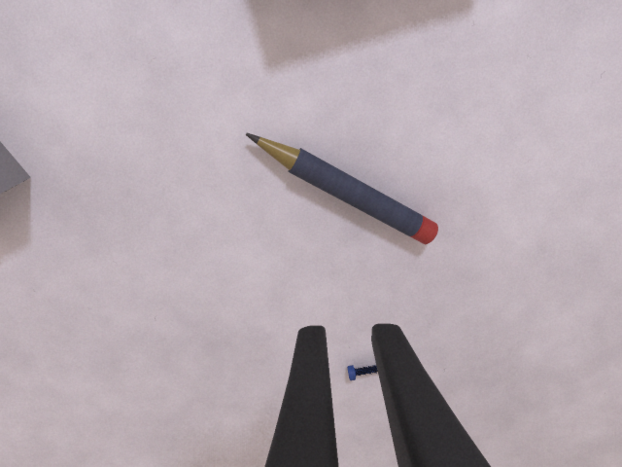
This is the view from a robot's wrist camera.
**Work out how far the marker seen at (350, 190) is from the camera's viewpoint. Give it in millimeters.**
around 194 millimeters

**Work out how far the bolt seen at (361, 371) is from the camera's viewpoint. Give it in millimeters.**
around 255 millimeters

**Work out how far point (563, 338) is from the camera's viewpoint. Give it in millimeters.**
around 257 millimeters

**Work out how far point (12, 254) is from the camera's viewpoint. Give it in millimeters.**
around 217 millimeters

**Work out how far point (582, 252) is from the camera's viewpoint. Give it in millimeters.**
around 229 millimeters

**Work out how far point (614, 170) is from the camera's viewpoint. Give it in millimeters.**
around 208 millimeters

